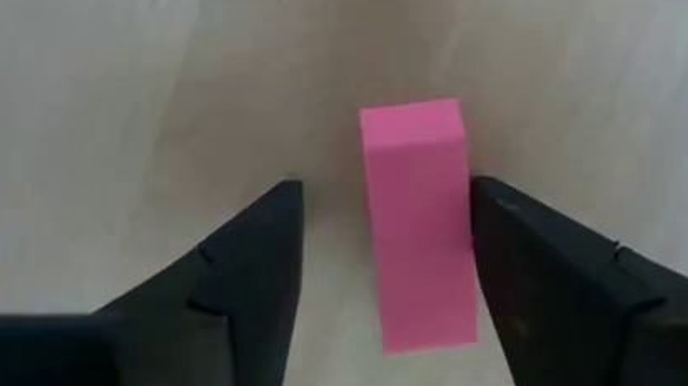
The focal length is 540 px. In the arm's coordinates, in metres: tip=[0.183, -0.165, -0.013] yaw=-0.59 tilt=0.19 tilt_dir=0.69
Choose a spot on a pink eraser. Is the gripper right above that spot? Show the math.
Pink eraser: at (418, 223)
Where the gripper would land: (383, 209)
Offset right in the image ≈ 0.005 m
Offset up in the image ≈ 0.001 m
Image right, in the arm's axes = (cos(yaw), sin(yaw)) = (cos(-0.59), sin(-0.59)) = (0.831, -0.556)
Image up, in the arm's axes = (-sin(yaw), cos(yaw)) = (0.556, 0.831)
Move = offset right × image right + offset up × image up = 0.005 × (0.831, -0.556) + 0.001 × (0.556, 0.831) = (0.005, -0.002) m
New position = tip + move = (0.183, -0.165) + (0.005, -0.002) = (0.188, -0.167) m
Distance to move = √(0.005² + (-0.002)²) = 0.005 m
Lined up (within 0.02 m)? 0.005 < 0.02, so yes
